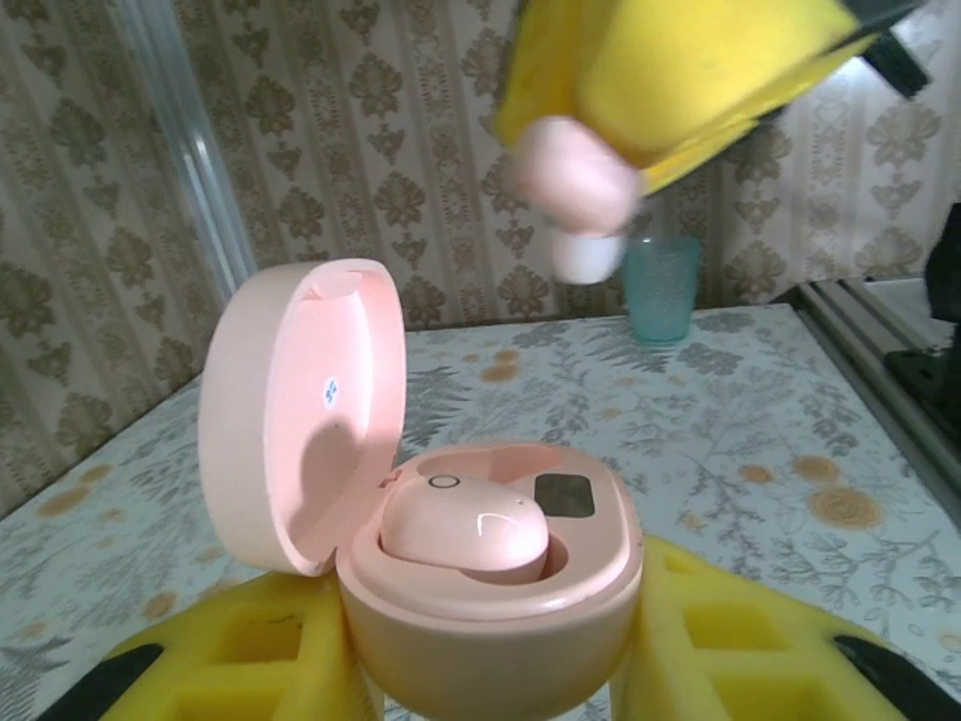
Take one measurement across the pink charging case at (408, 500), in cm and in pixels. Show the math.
True size ≈ 5.8 cm
Edge pixels: (216, 329), (607, 678)
Apparent size = √((607 − 216)² + (678 − 329)²) = 524 px
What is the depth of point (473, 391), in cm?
57.7
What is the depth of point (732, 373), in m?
0.526
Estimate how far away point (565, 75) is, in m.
0.100
